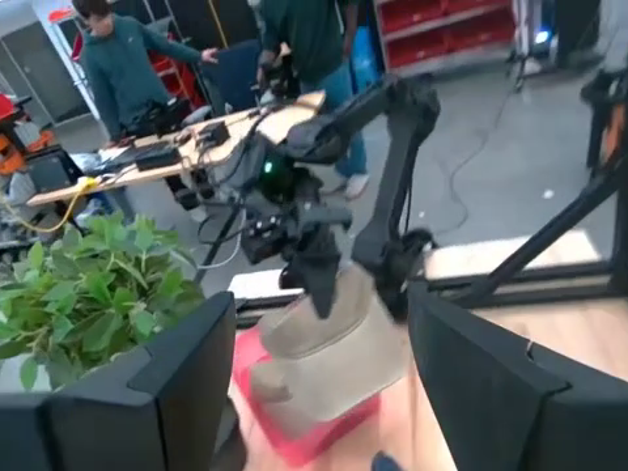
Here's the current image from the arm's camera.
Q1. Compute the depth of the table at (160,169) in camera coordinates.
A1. 2.35 meters

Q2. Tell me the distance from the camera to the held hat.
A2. 0.52 meters

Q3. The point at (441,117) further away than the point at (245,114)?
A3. Yes

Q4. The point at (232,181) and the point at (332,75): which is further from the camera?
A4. The point at (332,75)

